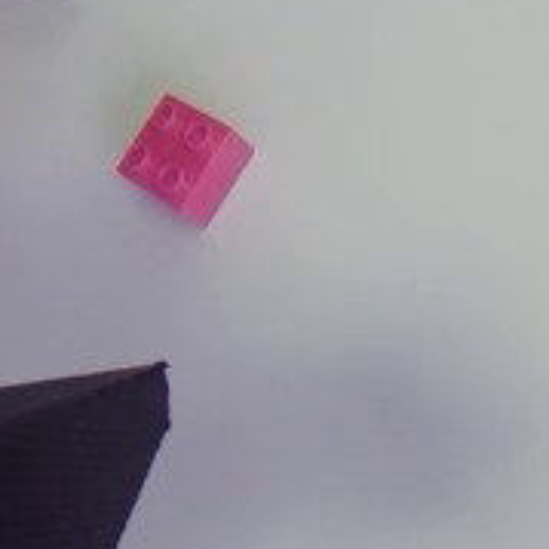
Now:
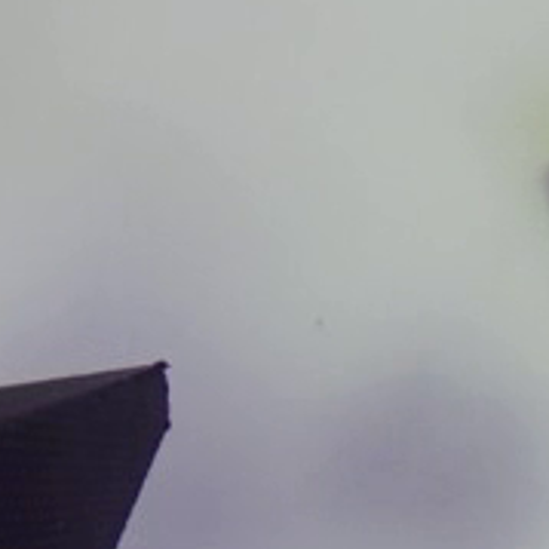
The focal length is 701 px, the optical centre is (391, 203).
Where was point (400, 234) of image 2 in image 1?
out of view
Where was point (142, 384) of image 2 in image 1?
on the gripper
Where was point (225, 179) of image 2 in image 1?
out of view
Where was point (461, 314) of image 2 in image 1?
out of view
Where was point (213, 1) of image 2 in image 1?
out of view
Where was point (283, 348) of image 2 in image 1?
out of view
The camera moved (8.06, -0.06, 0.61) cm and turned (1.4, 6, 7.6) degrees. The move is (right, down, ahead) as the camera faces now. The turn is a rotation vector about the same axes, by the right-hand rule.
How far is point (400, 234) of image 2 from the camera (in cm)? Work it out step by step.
Match in image 1: out of view, so can't triangulate
Depth by eye ≈ 19.5 cm
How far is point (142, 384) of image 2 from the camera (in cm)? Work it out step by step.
Match in image 1: it moves with the camera, so can't triangulate
Depth by eye ≈ 10.3 cm
